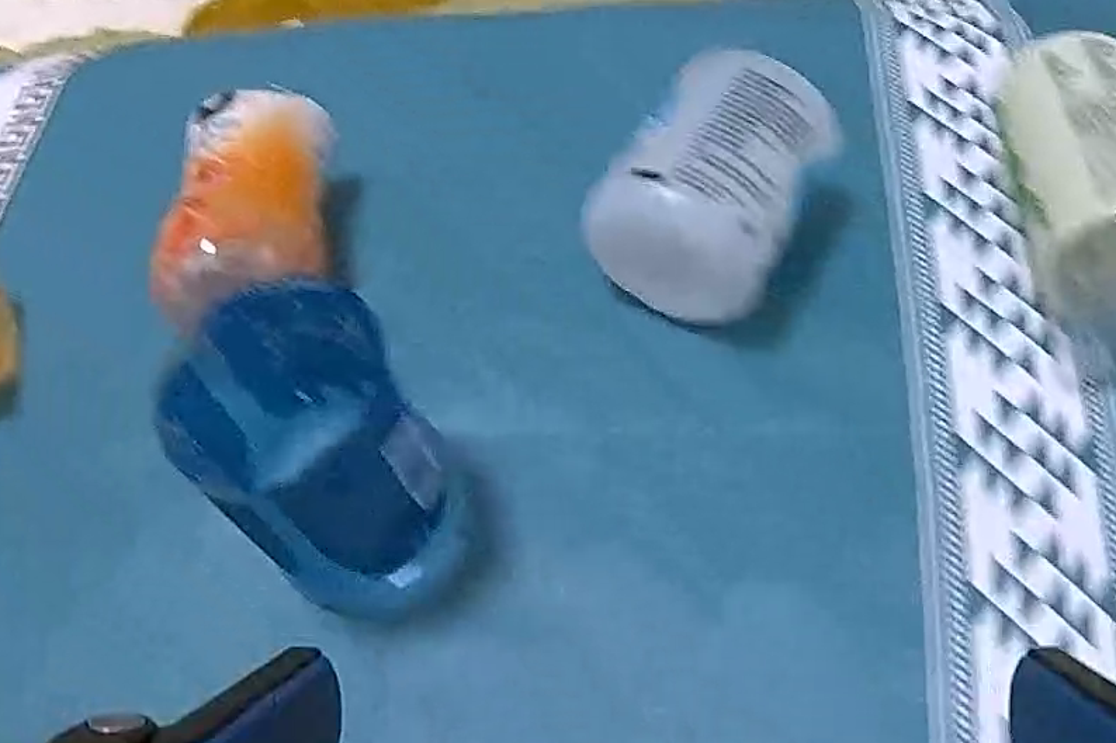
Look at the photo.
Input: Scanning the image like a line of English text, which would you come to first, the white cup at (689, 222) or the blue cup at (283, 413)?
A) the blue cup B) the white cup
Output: A
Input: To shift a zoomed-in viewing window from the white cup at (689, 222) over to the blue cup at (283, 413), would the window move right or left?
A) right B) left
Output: B
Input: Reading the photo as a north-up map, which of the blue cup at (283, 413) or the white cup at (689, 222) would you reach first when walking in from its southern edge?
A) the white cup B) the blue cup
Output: B
